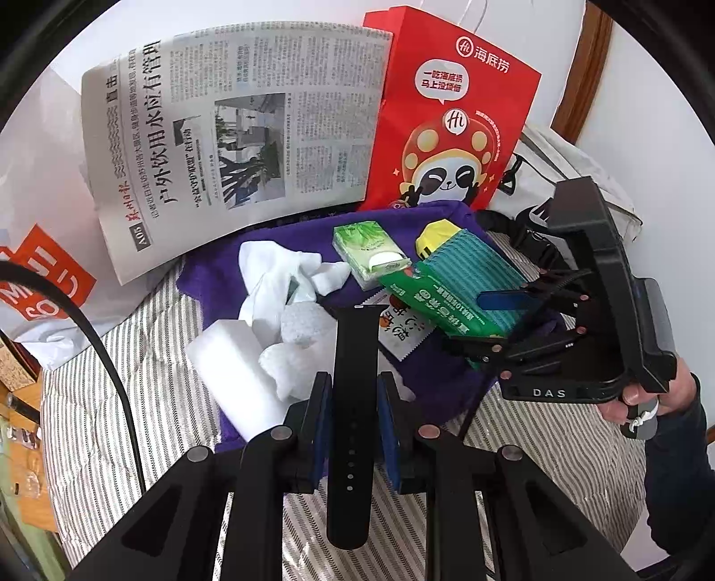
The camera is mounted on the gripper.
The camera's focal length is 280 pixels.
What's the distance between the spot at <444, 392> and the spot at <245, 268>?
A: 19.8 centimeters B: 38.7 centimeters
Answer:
A: 19.8 centimeters
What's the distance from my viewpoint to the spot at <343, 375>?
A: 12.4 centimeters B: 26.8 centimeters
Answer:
A: 12.4 centimeters
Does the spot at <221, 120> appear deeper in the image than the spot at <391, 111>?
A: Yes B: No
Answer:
B: No
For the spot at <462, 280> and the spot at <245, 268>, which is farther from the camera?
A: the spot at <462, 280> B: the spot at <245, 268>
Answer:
A: the spot at <462, 280>
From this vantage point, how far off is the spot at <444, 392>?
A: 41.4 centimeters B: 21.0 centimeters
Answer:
B: 21.0 centimeters
